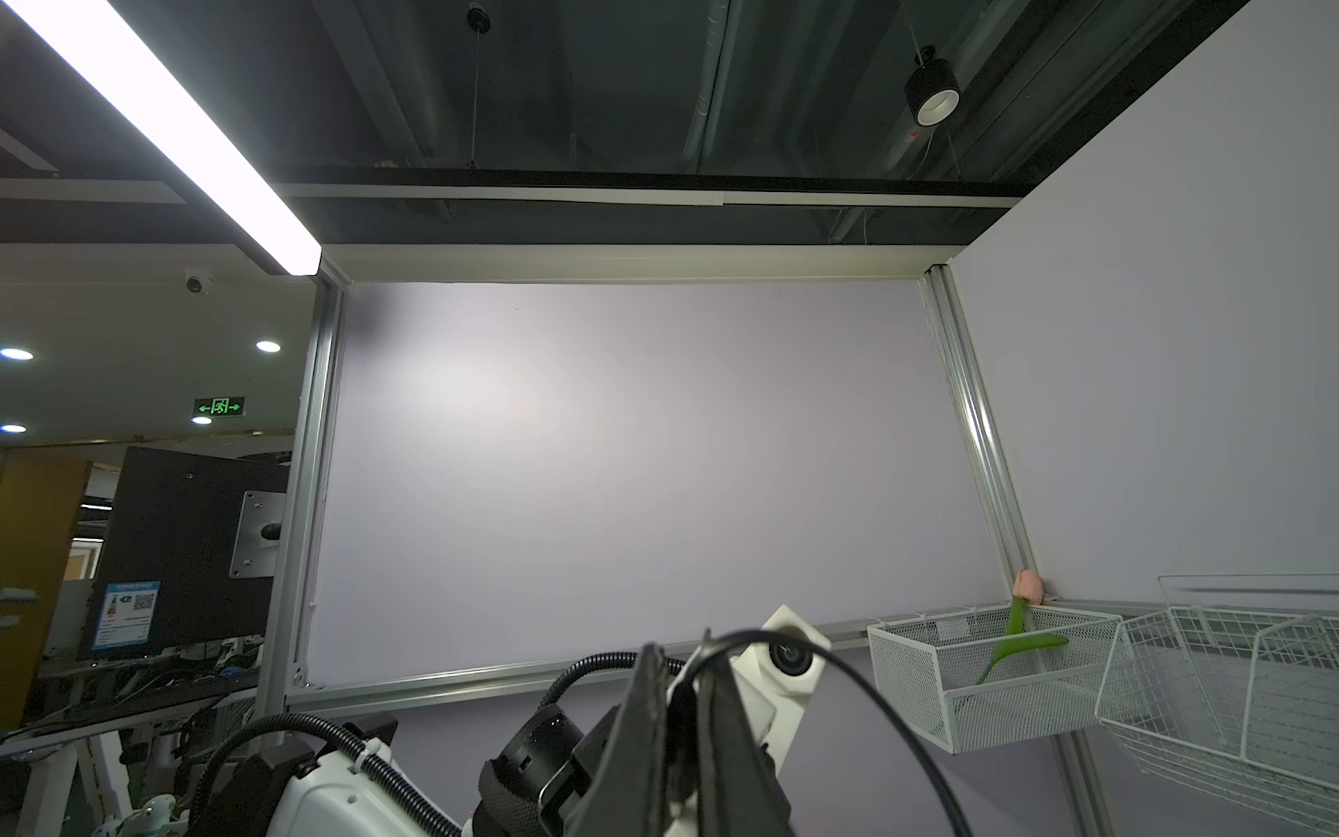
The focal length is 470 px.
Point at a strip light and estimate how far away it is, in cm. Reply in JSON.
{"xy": [272, 224], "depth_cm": 56.0}
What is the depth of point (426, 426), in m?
0.686
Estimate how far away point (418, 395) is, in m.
0.699
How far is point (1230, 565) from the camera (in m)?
0.493
